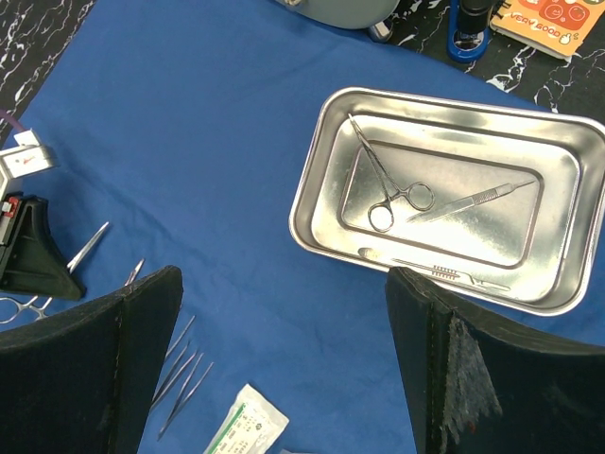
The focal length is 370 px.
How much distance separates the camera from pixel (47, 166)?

around 383 mm

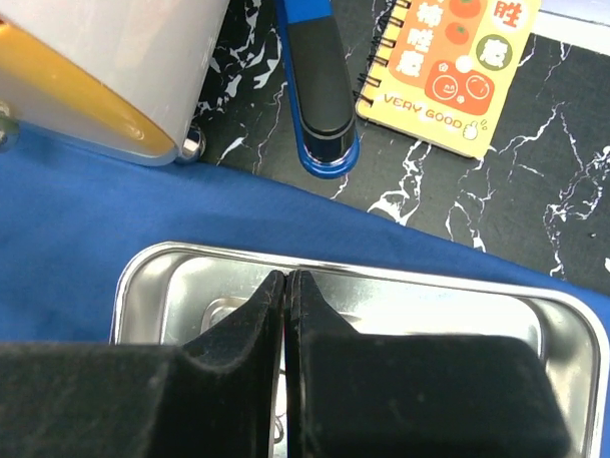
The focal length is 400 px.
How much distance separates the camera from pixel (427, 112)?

around 228 mm

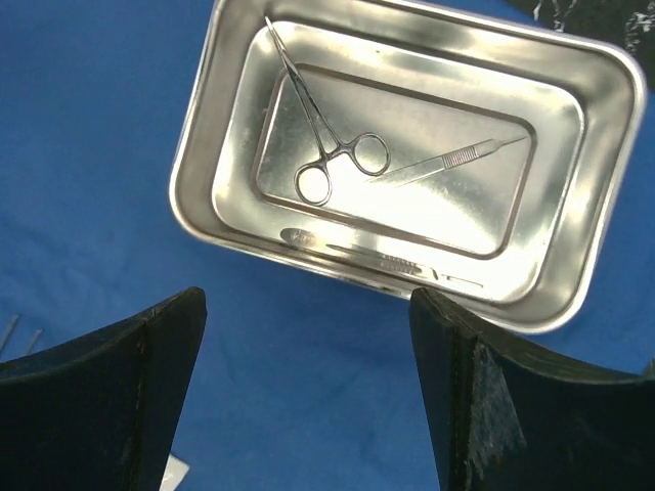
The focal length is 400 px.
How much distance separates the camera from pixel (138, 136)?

around 277 mm

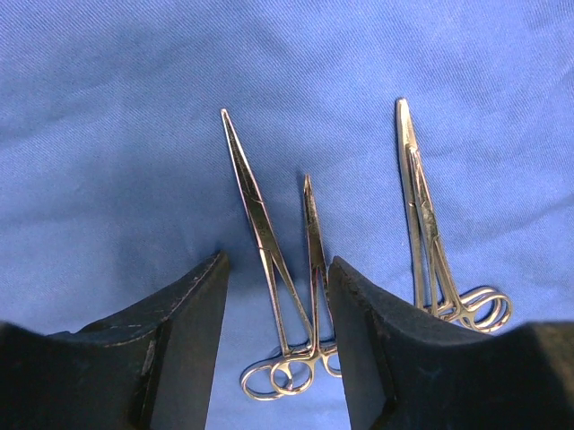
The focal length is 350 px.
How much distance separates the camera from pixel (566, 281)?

around 183 mm

